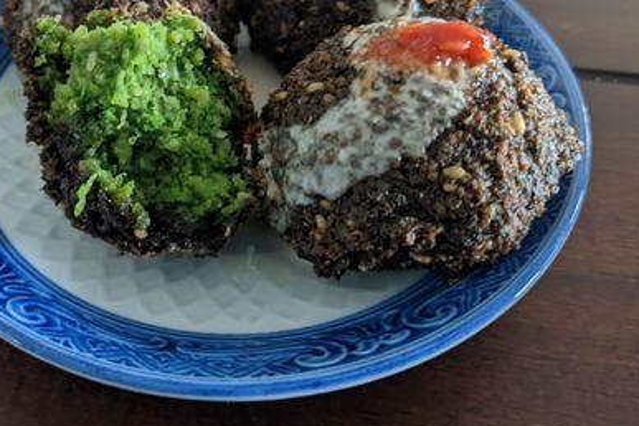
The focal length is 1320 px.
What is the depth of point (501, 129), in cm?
26.8
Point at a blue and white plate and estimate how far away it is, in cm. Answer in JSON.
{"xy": [172, 296], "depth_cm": 28.6}
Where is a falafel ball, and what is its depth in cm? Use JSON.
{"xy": [411, 147], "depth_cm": 26.5}
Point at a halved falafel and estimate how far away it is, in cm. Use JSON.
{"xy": [141, 131], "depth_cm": 27.9}
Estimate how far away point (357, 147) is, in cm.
26.8
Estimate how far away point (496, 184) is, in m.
0.27
